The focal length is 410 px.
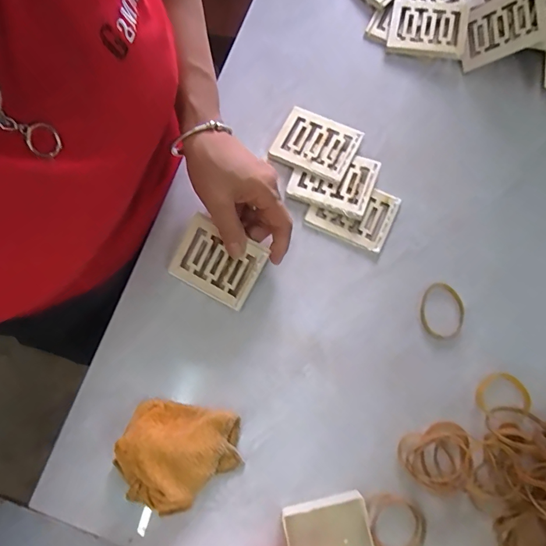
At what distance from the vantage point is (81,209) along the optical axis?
27.9 centimetres

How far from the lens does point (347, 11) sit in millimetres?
462

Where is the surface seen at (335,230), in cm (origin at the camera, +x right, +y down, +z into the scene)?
(6.2, -4.2, 41.0)

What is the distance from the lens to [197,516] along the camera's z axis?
35.8cm

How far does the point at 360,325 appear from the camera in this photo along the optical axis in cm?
39.7

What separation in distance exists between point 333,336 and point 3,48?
1.045ft

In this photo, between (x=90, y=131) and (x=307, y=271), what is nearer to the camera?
(x=90, y=131)

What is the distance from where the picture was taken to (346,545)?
35.1 cm

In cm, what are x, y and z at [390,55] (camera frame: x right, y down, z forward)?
(12.6, -23.3, 44.4)

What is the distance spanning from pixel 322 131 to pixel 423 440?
0.310m

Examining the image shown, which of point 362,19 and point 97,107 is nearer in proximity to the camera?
point 97,107

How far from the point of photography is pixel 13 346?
102.5 centimetres

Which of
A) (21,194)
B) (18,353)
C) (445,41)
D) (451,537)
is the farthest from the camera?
(18,353)

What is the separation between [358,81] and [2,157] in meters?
0.359

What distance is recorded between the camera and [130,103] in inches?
10.72

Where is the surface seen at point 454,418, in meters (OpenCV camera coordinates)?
(0.162, 0.130, 0.369)

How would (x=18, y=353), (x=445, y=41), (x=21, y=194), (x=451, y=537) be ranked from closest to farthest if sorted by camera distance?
(x=21, y=194) < (x=451, y=537) < (x=445, y=41) < (x=18, y=353)

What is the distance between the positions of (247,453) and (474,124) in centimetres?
39.9

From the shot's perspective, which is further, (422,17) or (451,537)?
(422,17)

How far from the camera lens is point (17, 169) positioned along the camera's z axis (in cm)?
23.6

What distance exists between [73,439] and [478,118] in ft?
1.661

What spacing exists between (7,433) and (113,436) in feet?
2.710

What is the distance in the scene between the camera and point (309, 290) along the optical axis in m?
0.399
